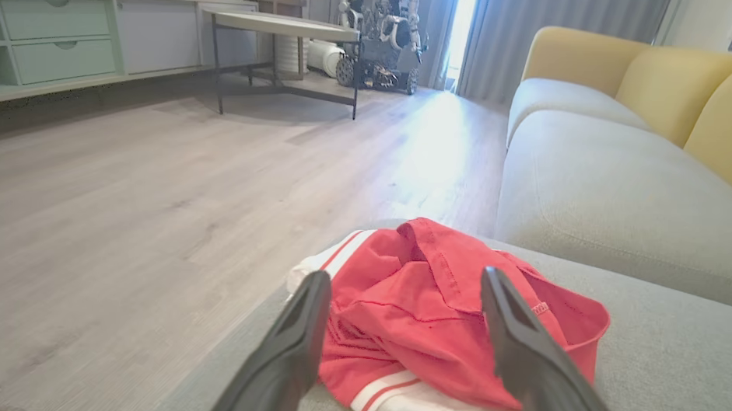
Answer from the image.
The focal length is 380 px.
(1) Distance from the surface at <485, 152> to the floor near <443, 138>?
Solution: Roughly 0.9 feet.
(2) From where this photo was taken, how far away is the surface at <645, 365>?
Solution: Somewhere near 0.9 feet.
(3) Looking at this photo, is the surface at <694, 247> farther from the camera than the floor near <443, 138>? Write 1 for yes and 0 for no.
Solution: 0
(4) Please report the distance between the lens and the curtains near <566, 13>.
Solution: 10.4 feet.
